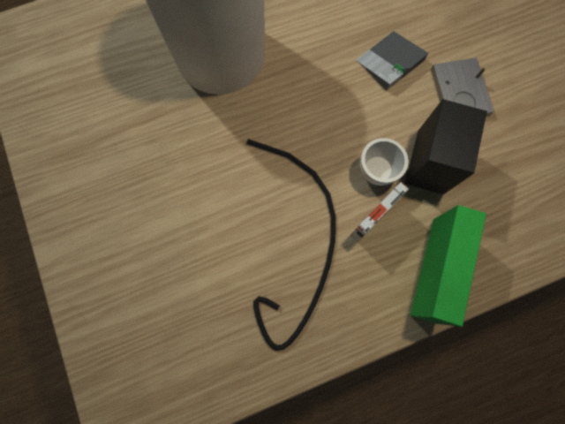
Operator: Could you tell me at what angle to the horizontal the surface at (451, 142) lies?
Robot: approximately 0 degrees
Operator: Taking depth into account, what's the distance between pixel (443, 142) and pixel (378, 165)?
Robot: approximately 0.097 meters
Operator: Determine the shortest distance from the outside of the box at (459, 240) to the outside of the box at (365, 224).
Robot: approximately 0.052 meters
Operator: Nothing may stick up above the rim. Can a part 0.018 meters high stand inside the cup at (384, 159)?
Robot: yep
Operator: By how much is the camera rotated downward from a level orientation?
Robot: approximately 77 degrees
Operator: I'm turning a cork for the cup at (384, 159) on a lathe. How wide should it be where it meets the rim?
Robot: approximately 0.048 meters
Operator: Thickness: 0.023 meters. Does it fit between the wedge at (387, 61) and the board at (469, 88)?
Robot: nope
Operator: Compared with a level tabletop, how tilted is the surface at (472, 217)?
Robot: approximately 0 degrees
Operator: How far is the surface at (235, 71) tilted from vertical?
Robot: approximately 2 degrees
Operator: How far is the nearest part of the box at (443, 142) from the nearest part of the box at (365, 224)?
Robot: approximately 0.026 meters
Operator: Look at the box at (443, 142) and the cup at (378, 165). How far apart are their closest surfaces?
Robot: approximately 0.010 meters
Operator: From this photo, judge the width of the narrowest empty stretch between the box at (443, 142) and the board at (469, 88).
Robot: approximately 0.022 meters
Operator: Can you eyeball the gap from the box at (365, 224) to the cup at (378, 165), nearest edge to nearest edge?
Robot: approximately 0.007 meters
